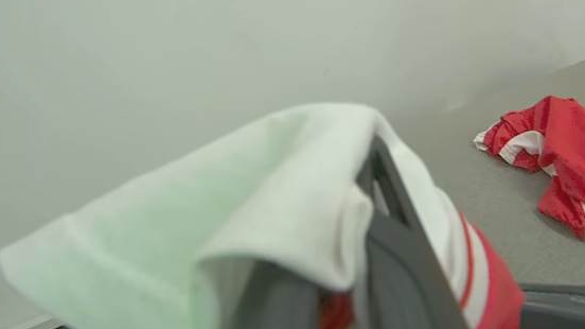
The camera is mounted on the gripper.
Depth-wise, which is further back, the point at column 559, row 102 or the point at column 192, row 24?
point at column 192, row 24
Depth-wise, which is further back, the point at column 485, row 62 or the point at column 54, row 67?
point at column 485, row 62
So how far away from us is the point at column 214, row 24 in this picture? In cm, please. Number only.
75.5
How far is the point at column 135, row 79 from where the picture was taken? In cm, please. Number only.
72.5
Find the depth of the point at column 101, row 27. In cm, please. Number only.
66.6
